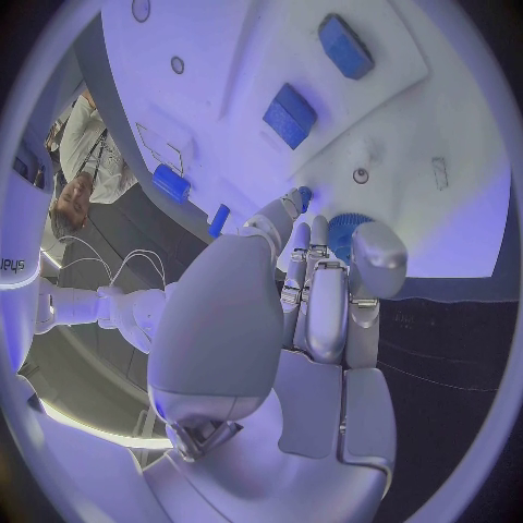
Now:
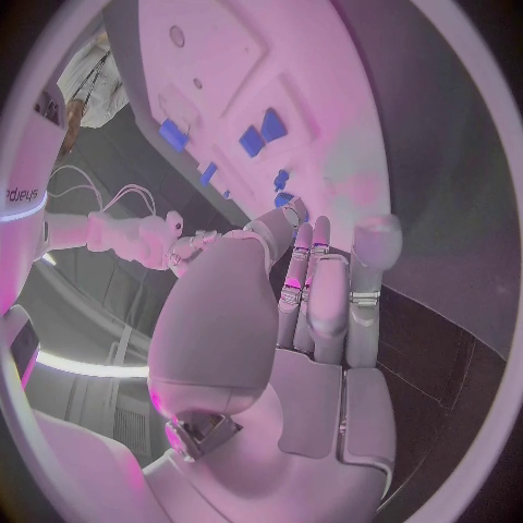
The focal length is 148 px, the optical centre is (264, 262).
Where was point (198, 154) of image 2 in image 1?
[203, 200]
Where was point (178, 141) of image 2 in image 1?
[176, 190]
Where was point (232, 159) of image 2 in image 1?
[249, 189]
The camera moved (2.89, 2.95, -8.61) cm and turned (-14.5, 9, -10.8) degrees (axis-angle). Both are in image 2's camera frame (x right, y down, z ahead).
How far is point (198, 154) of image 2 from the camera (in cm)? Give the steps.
Same point in image 1: (203, 200)
Lens distortion: too large to triangulate
Depth by eye ≈ 29.0 cm
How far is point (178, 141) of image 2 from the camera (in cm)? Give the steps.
Same point in image 1: (176, 190)
Lens distortion: too large to triangulate
Depth by eye ≈ 23.5 cm
